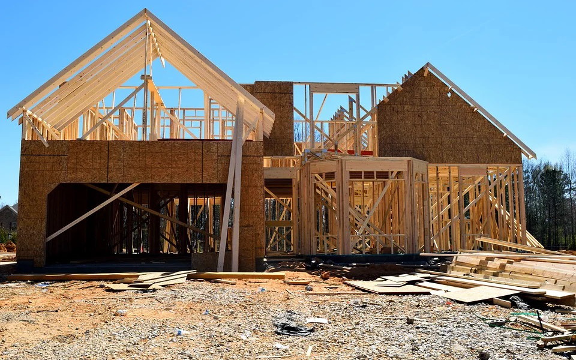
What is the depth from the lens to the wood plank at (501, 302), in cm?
872.3
